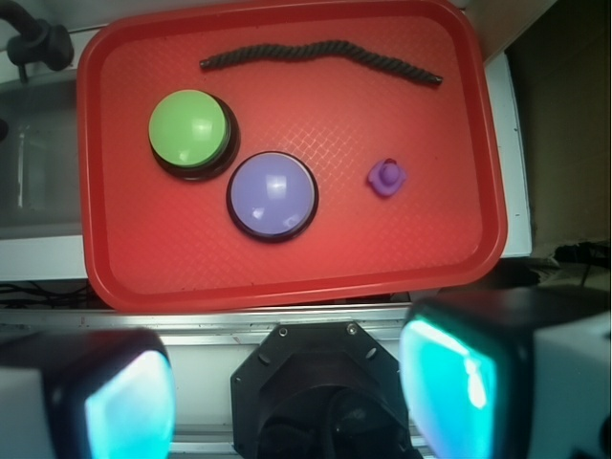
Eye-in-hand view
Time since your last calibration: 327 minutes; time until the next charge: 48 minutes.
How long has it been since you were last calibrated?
327 minutes.
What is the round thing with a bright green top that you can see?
It is a push button with a dark base.
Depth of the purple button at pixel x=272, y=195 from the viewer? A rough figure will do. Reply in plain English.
It's 11 inches away.
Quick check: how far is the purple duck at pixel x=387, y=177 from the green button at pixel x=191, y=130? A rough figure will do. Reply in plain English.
Just about 7 inches.
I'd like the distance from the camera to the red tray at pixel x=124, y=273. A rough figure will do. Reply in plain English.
It's about 12 inches away.
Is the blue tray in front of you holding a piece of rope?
There is a piece of rope on the tray, but the tray is red, not blue.
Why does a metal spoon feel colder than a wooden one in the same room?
Metal conducts heat away from the hand faster than wood does.
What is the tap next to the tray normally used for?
It is normally used to turn a flow of water on and off.
